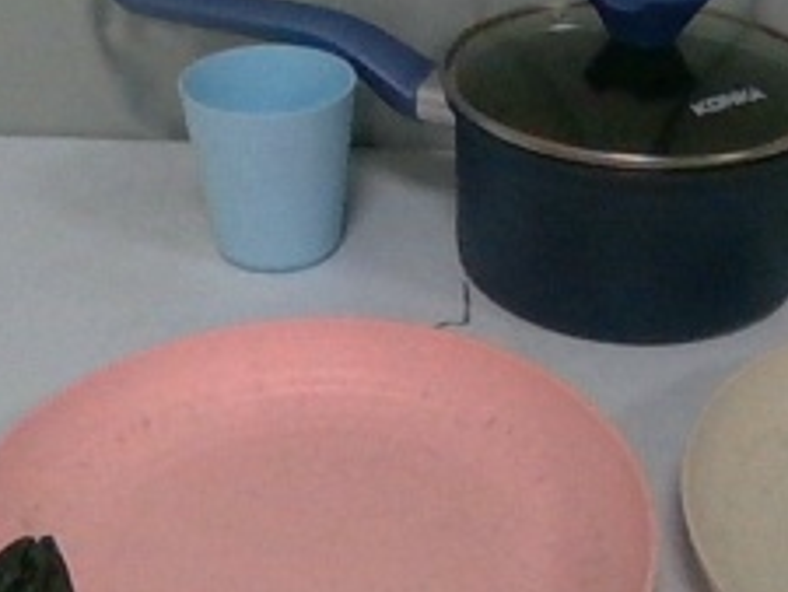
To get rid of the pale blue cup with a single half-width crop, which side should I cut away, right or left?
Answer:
left
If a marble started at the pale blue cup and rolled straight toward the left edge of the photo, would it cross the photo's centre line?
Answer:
no
